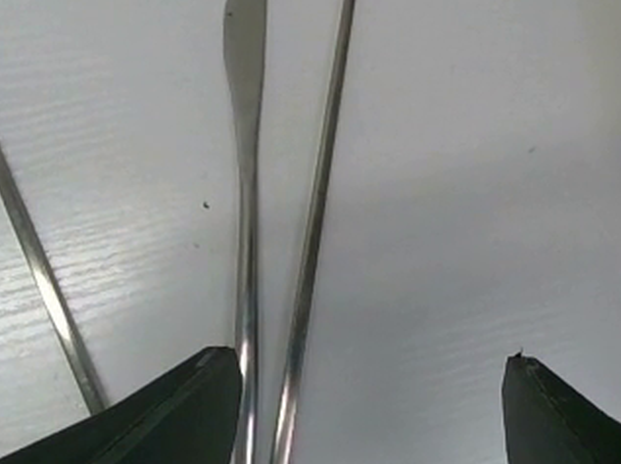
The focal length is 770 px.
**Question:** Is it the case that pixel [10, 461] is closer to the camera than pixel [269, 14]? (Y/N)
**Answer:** Y

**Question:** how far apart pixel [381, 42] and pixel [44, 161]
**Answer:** ~128 millimeters

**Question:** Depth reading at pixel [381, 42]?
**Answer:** ~295 millimeters

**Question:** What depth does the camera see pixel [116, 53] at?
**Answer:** ~279 millimeters

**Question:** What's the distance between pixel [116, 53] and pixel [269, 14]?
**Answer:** ~56 millimeters

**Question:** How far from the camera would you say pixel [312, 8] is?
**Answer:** ~292 millimeters

